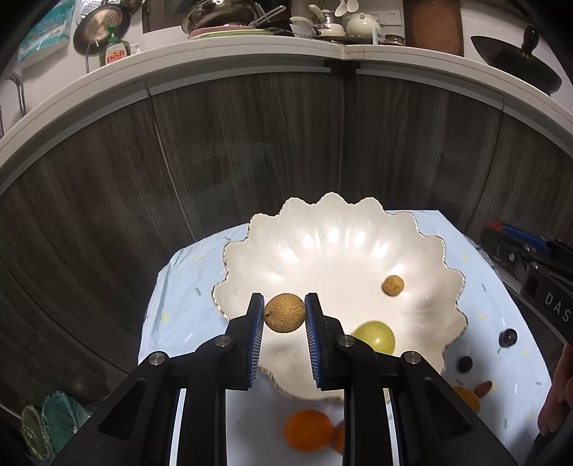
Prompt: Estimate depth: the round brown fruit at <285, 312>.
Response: About 10.5 cm

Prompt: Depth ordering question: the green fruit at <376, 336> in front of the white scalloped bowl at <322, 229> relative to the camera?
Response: Yes

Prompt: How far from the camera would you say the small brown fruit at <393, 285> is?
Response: About 24.7 cm

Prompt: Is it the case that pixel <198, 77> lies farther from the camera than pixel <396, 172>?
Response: No

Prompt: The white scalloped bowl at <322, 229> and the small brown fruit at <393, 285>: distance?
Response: About 13.1 cm

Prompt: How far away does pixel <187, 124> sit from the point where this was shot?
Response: About 29.3 cm

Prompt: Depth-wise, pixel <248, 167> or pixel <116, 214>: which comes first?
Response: Pixel <116, 214>

